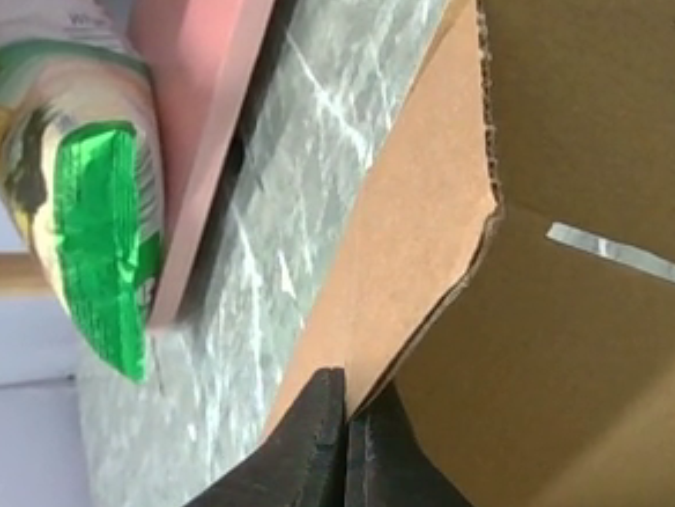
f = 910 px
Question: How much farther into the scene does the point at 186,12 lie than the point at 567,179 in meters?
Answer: 0.324 metres

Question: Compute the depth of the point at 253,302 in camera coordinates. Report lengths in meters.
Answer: 0.473 metres

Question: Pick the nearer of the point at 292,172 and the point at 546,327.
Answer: The point at 546,327

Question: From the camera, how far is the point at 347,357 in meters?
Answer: 0.139 metres

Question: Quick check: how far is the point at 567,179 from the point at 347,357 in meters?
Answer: 0.051 metres

